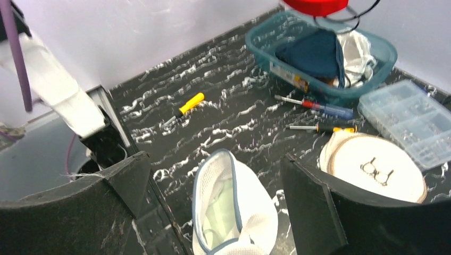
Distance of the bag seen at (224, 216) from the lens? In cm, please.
42.3 cm
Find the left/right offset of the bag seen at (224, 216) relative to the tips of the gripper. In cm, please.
0.6 cm to the right
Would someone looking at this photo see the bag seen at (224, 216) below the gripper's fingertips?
yes
